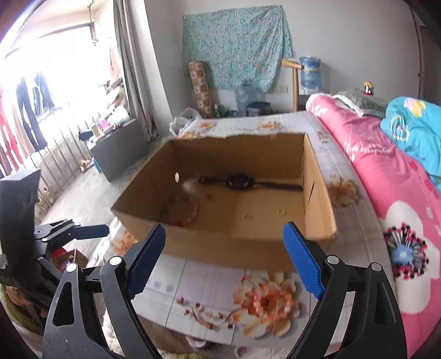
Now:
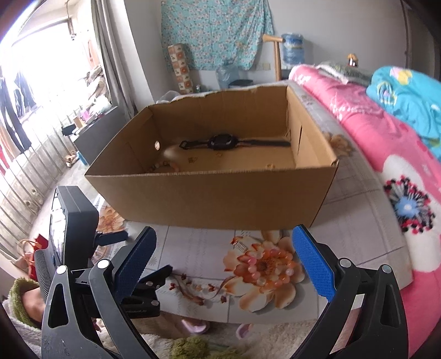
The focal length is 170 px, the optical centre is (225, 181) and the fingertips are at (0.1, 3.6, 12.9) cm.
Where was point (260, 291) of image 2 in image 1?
[261, 322]
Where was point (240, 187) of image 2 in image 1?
[252, 247]
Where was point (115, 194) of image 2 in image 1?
[137, 228]
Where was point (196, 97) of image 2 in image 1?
[217, 137]
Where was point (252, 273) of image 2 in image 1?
[257, 307]
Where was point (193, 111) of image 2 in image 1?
[214, 150]
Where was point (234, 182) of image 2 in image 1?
[247, 244]
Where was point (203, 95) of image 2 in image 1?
[224, 137]
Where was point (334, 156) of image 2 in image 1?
[335, 227]
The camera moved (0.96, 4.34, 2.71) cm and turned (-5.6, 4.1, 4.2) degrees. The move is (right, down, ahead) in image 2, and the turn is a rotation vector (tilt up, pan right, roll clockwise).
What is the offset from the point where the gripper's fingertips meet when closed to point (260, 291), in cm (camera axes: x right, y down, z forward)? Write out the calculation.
Match in image 1: (261, 322)
Lens distortion: too large to triangulate
Depth by eye ≈ 15.4 cm
Right of the camera ≈ 3.8 cm
Down from the camera ≈ 11.9 cm
Offset = (right, down, depth) − fingertips = (3.8, 11.9, 15.4) − (0.1, 3.6, 12.9) = (3.7, 8.3, 2.5) cm
If I closed now, would that point be between the fingertips? no
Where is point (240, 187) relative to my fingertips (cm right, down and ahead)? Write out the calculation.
Match in image 1: (252, 247)
Lens distortion: too large to triangulate
Depth by eye ≈ 14.0 cm
Right of the camera = (x − centre x) × depth ÷ focal length = (240 − 225) × 14.0 ÷ 170 = 1.2 cm
Down from the camera = (y − centre y) × depth ÷ focal length = (187 − 181) × 14.0 ÷ 170 = 0.5 cm
Offset = (right, down, depth) − fingertips = (1.2, 0.5, 14.0) − (0.1, 3.6, 12.9) = (1.1, -3.1, 1.1) cm
If I closed now, would that point be between the fingertips? no
